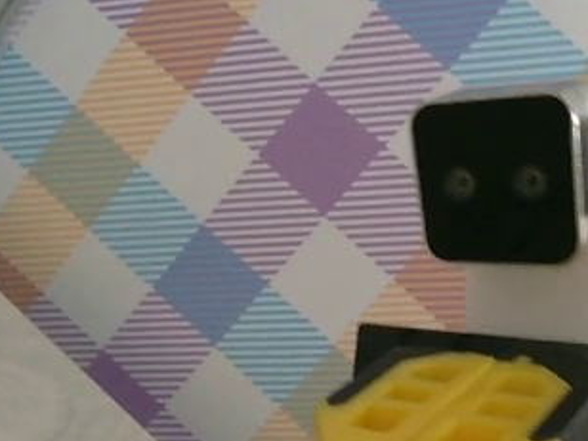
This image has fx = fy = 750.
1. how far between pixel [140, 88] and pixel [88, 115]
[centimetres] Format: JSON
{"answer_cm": 6}
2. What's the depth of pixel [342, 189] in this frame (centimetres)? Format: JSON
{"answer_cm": 71}
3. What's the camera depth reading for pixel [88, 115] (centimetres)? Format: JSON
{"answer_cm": 79}
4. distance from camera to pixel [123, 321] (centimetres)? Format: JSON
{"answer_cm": 79}
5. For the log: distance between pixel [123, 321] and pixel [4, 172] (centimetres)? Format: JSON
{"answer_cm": 20}
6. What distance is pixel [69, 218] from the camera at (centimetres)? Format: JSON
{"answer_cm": 80}
